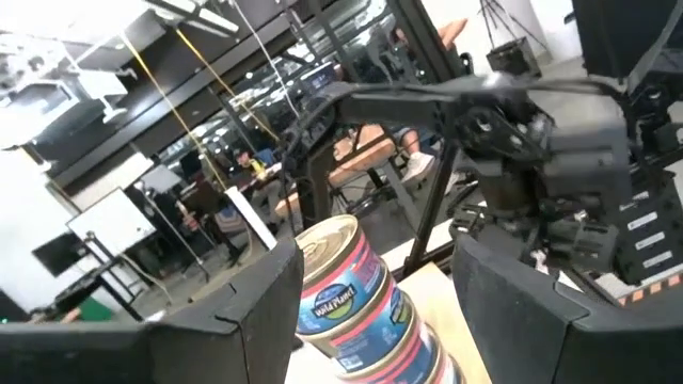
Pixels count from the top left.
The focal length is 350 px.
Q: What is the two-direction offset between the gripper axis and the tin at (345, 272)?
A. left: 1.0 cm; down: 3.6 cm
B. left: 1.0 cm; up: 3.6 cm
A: A
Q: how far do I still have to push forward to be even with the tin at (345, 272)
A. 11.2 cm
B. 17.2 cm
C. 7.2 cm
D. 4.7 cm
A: D
